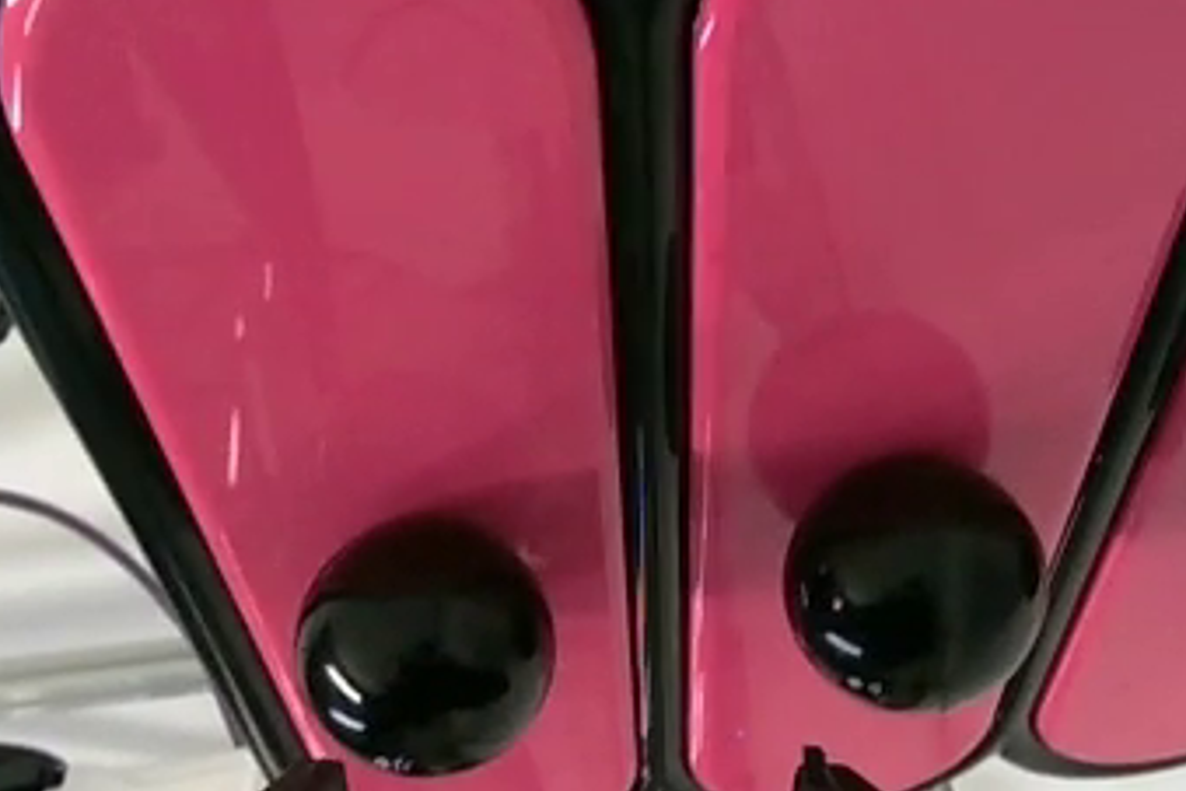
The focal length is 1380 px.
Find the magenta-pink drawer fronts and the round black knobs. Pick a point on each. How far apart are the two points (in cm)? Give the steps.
Magenta-pink drawer fronts: pixel (330, 253), depth ≈ 12.8 cm
Round black knobs: pixel (425, 645), depth ≈ 15.4 cm
Gap in the image plane ≈ 3.8 cm
Depth gap = 15.4 − 12.8 = 2.6 cm
Straight-line distance = √(gap in the image plane² + depth gap²) = √(3.8² + 2.6²) = 4.6 cm
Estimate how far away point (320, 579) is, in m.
0.159
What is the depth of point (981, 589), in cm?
15.6
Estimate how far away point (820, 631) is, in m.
0.160
